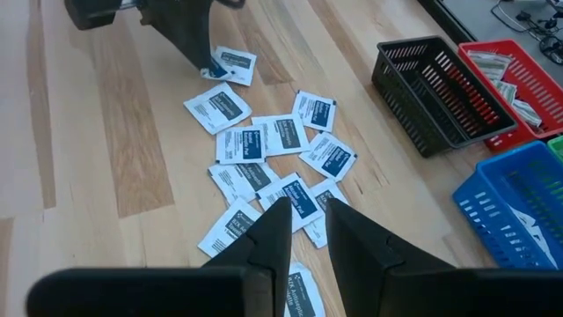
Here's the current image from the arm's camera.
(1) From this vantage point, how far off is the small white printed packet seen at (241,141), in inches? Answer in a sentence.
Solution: The small white printed packet seen at (241,141) lies at roughly 11.8 inches from the camera.
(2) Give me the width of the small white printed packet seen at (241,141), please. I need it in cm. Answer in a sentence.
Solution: For the small white printed packet seen at (241,141), the width is 4.9 centimeters.
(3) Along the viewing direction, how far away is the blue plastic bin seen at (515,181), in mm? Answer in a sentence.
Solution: Relative to the camera, the blue plastic bin seen at (515,181) sits at a depth of 342 millimeters.
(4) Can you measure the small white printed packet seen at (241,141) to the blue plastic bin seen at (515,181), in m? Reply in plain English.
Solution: Straight-line distance, the small white printed packet seen at (241,141) to the blue plastic bin seen at (515,181): 0.330 meters.
